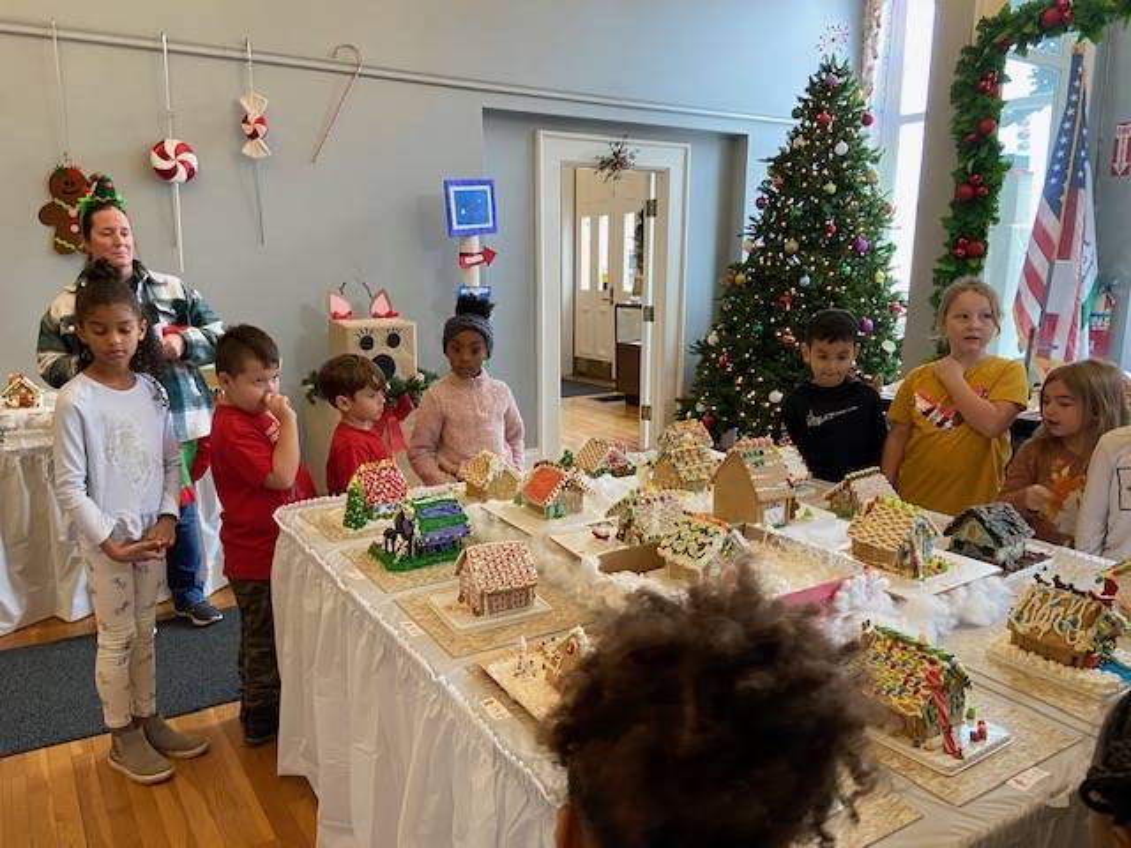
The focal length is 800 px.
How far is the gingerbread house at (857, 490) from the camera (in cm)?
197.0
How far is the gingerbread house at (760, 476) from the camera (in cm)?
182.2
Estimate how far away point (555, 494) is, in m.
1.945
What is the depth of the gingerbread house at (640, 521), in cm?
169.2
